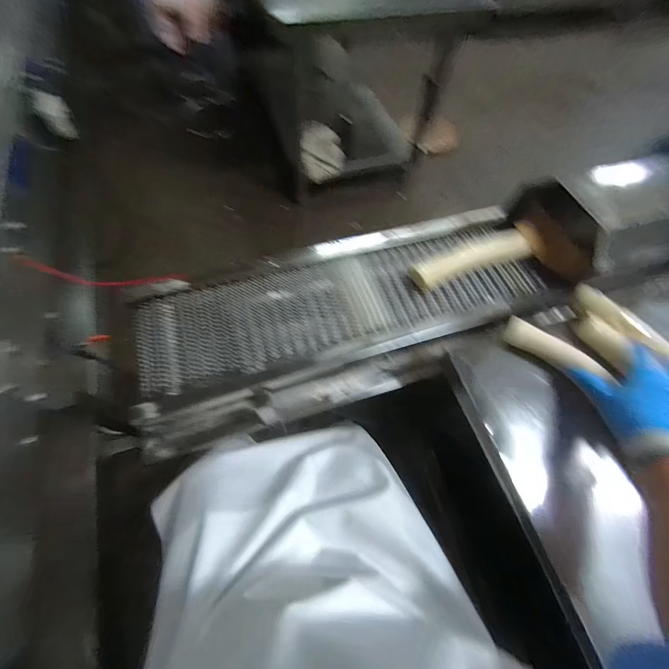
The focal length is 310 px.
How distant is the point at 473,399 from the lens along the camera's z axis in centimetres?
48.5

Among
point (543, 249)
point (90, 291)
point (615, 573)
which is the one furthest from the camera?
point (90, 291)

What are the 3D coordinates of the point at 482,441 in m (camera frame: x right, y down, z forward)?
(0.230, 0.167, 0.490)

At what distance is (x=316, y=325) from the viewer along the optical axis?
51.4 cm

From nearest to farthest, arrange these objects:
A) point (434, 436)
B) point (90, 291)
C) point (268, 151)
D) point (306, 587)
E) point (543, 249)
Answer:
point (306, 587) < point (543, 249) < point (434, 436) < point (90, 291) < point (268, 151)

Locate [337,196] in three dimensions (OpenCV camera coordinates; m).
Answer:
(0.015, -0.807, 1.844)

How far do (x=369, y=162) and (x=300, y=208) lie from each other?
45.7cm

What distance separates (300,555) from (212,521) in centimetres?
14.7

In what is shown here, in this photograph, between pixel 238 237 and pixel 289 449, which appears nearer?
pixel 289 449

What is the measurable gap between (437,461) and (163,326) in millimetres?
607

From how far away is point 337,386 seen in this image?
2.086 feet

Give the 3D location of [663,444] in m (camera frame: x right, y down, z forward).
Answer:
(0.374, 0.125, 0.358)

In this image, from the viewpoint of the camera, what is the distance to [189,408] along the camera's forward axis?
0.452m

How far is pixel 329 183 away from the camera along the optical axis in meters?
1.764

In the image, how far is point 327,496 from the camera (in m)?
0.493

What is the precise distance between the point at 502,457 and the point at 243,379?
393mm

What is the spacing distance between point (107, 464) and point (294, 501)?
31.84 inches

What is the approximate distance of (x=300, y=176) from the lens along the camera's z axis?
5.757 feet

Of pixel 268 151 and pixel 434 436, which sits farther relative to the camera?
pixel 268 151

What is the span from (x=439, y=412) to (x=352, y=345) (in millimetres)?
330

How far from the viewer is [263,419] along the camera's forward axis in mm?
532

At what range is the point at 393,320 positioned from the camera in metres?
0.532

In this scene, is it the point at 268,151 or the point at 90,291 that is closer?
the point at 90,291
